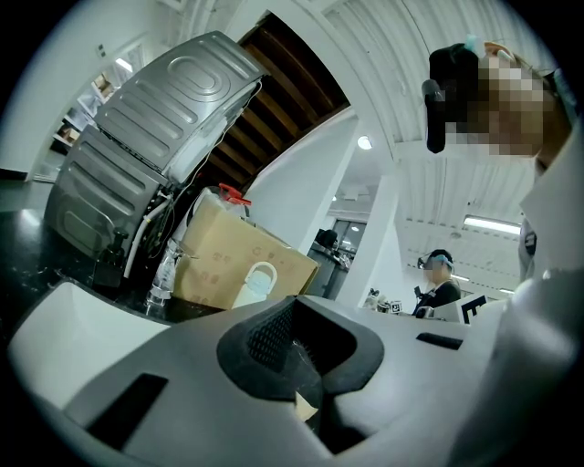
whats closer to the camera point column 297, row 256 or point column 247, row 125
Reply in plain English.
Of point column 297, row 256 and point column 247, row 125, the camera is closer to point column 297, row 256.
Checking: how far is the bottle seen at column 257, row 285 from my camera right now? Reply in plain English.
From the viewpoint of this photo, the bottle seen at column 257, row 285 is 40.2 cm away.
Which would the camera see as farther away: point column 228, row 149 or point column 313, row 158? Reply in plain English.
Comparing point column 313, row 158 and point column 228, row 149, the more distant object is point column 228, row 149.
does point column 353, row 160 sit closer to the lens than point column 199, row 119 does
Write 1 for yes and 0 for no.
0
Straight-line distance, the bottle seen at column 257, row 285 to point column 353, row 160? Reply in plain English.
As the crow flies, the bottle seen at column 257, row 285 to point column 353, row 160 is 520.2 cm.
